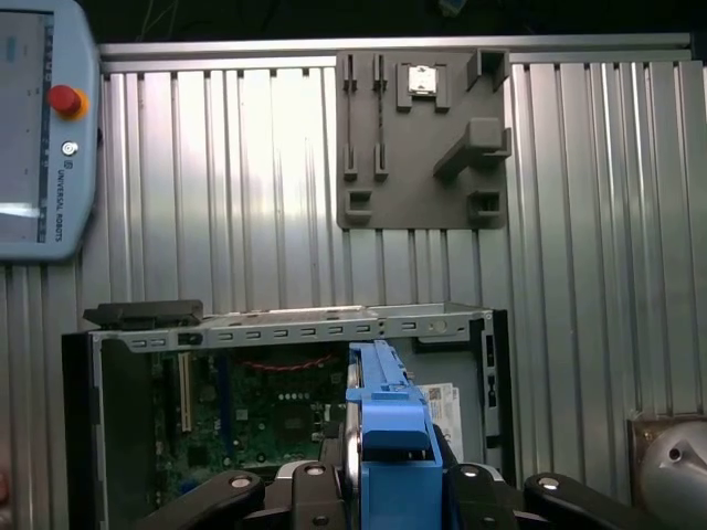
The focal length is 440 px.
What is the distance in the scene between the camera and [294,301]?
0.525 metres

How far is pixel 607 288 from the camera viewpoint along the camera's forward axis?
54.4 centimetres

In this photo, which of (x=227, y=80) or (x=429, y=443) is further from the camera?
(x=227, y=80)

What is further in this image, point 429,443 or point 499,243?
point 499,243

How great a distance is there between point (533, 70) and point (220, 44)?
39.4cm

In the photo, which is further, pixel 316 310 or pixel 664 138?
pixel 664 138

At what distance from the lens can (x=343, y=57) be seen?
527mm

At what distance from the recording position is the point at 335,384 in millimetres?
507

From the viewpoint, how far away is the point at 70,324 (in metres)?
0.511

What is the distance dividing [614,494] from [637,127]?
0.465m

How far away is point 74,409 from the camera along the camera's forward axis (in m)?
0.342

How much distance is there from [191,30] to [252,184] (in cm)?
113.9

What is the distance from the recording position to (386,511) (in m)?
0.112

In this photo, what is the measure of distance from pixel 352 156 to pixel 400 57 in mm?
139

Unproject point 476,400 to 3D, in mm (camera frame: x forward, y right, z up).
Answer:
(373, 105, -111)

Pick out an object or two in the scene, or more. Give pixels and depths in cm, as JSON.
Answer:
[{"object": "teach pendant", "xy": [32, 133], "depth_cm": 48.6}, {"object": "grey fixture plate", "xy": [420, 133], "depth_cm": 53.2}, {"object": "disk", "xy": [383, 424], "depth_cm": 11.6}]

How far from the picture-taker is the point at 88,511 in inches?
13.39

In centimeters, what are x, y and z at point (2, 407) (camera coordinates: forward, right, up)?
(50.5, -41.0, -16.1)
